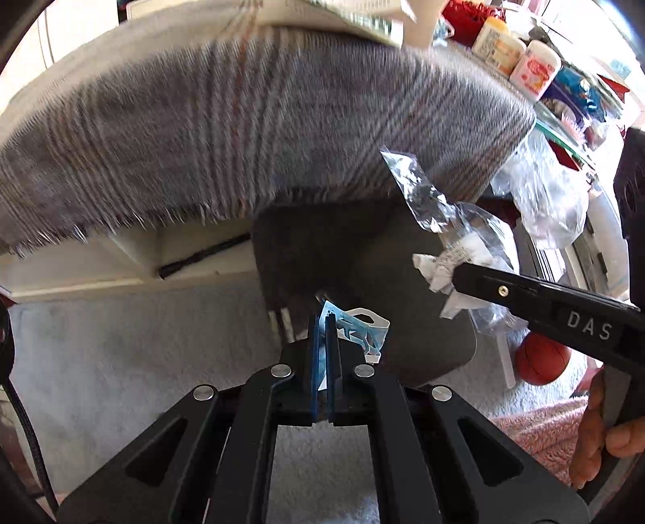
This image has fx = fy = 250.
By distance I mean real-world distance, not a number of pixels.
Straight-line distance, the spot at pixel (152,107) to the spot at pixel (536,261): 66.9 cm.
The 3D distance between the spot at pixel (282,221) and the spot at pixel (491,260) comes to 17.4 cm.
The offset in depth of the spot at pixel (282,221) relative to the spot at pixel (365,150) is 4.3 cm.
In this image, the depth of the spot at pixel (536,261) is roughly 41.0 cm.
